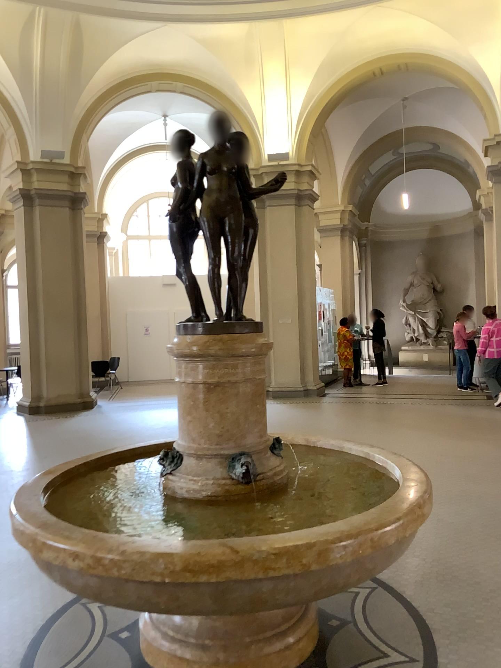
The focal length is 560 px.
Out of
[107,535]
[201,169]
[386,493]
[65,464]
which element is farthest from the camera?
[65,464]

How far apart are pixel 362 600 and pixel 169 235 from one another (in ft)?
7.01

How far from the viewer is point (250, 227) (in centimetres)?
278

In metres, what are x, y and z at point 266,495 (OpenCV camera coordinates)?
(0.07, 0.76, 2.59)

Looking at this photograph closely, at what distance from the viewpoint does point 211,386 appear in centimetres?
257

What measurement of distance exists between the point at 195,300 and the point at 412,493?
130cm

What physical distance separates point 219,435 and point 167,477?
0.32 metres

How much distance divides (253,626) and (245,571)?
0.82 m

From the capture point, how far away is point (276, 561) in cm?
185

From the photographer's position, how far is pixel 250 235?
9.09ft

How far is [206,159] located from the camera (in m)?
2.62

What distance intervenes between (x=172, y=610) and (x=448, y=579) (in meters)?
1.99

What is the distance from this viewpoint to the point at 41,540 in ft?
6.76

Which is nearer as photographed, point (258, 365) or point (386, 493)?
point (386, 493)

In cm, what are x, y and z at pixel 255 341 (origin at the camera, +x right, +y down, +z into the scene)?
(2, 5, 262)

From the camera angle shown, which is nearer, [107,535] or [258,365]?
[107,535]

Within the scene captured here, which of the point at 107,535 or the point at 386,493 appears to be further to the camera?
the point at 386,493

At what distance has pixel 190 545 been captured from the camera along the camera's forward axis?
1.87 metres

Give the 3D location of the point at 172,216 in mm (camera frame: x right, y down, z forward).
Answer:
(-383, -557, 2680)

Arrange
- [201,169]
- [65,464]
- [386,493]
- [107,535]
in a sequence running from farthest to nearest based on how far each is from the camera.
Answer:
[65,464]
[201,169]
[386,493]
[107,535]

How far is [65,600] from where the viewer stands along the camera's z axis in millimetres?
3148

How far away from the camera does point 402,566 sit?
3.37 metres

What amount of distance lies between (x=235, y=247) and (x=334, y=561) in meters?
1.44
